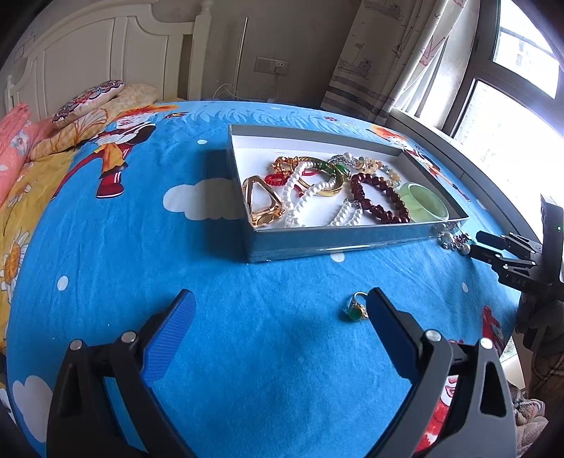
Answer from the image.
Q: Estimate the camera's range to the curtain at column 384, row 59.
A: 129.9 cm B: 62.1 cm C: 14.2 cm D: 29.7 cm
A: B
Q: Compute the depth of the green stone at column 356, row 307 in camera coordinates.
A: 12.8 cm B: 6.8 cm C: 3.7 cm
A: A
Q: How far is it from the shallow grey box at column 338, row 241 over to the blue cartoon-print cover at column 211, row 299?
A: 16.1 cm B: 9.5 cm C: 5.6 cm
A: B
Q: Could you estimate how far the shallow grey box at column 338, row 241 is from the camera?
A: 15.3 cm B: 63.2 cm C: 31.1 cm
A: A
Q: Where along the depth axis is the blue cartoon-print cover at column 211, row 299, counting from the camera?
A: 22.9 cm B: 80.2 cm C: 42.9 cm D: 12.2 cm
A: D
